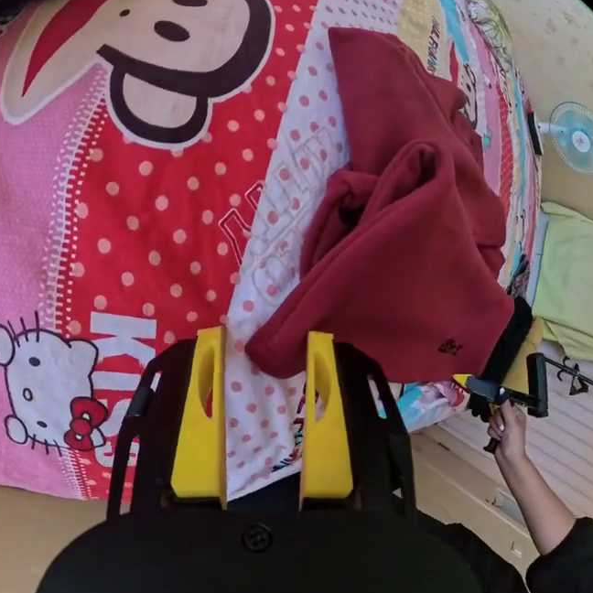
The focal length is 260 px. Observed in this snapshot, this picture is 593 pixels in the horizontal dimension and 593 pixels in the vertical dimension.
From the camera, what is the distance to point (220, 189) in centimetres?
14.0

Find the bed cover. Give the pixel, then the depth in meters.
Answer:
(101, 210), 0.101 meters

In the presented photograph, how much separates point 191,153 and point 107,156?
45mm

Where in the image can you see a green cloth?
(590,287)

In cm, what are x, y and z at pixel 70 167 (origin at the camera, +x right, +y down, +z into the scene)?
(-10.6, -6.9, 8.7)

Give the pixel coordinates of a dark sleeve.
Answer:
(586,566)

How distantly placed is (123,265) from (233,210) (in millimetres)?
70

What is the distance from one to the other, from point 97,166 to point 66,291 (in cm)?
6.5

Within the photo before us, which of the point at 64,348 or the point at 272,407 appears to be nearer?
the point at 64,348

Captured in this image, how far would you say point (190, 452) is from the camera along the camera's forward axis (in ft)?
0.201

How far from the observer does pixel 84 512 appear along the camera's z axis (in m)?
0.473

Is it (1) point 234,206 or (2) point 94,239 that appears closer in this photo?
(2) point 94,239

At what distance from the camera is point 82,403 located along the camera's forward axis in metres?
0.104

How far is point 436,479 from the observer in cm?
137.2

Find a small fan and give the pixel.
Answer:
(578, 138)

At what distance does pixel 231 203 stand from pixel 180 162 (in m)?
0.038

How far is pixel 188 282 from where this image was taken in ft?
0.446

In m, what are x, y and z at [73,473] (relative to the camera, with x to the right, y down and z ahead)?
(-0.152, 0.115, 0.103)

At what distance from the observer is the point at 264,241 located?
0.162 metres

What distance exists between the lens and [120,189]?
10.5 cm

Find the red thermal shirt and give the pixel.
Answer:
[412, 255]
